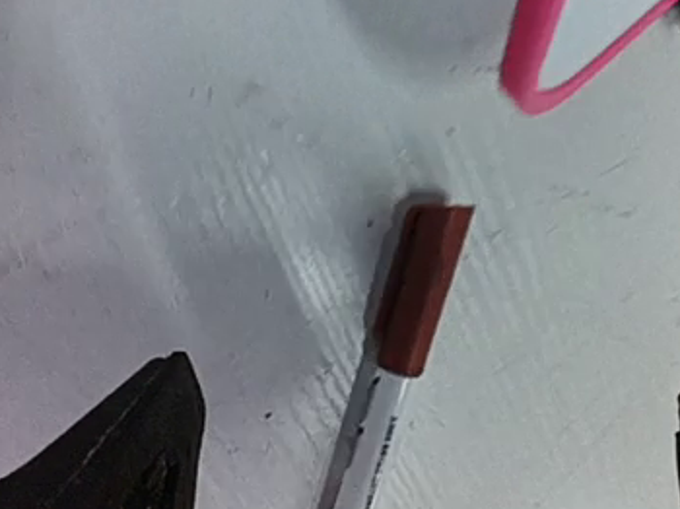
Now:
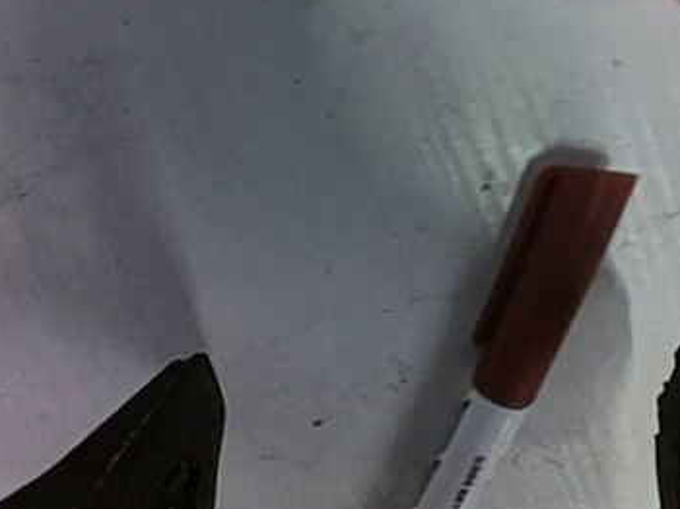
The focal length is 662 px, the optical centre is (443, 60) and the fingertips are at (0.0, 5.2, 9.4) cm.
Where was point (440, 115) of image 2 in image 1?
[335, 176]
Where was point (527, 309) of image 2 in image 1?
[409, 306]
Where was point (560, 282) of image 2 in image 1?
[431, 286]
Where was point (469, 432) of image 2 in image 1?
[382, 400]
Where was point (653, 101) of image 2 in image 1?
[477, 155]
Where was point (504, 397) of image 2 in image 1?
[404, 371]
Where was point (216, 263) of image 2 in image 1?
[184, 300]
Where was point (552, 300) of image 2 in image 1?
[427, 299]
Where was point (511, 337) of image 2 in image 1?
[401, 328]
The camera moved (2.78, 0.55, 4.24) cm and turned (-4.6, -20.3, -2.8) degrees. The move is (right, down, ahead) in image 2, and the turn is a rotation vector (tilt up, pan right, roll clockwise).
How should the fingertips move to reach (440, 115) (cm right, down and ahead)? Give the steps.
Match in image 1: (335, 176)
Lens distortion: small
With the camera's turn undone = (335, 176) rotated by (4.6, 20.3, 2.8) degrees = (568, 122)
Parallax in x = 568 - 440 = 128 px
Pixels from centre = 568 - 443 = 125 px
Depth = (focal length × move right - pixels from centre × move ahead) / parallax = (662 × 2.78 - 125 × 4.24) / 128 = (1840.36 - 530) / 128 = 1310.36 / 128 = 10.2 cm
Right of the camera = (x - centre x) × depth / focal length = (440 - 443) × 10.2 / 662 = 0.0 cm
Down from the camera = (y - centre y) × depth / focal length = (115 - 60) × 10.2 / 662 = 0.8 cm
Offset = (right, down, depth) - fingertips = (0.0, 0.8, 10.2) - (0.0, 5.2, 9.4) = (0.0, -4.4, 0.8) cm
Would closing now pinch that exact spot? no
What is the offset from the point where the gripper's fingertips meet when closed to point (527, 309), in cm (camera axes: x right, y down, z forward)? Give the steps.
Match in image 1: (409, 306)
Lens distortion: too large to triangulate
Estimated depth ≈ 9.9 cm
Right of the camera ≈ 1.3 cm
Down from the camera ≈ 3.9 cm
Offset = (right, down, depth) - fingertips = (1.3, 3.9, 9.9) - (0.0, 5.2, 9.4) = (1.3, -1.3, 0.5) cm
Would closing now pinch that exact spot? maybe
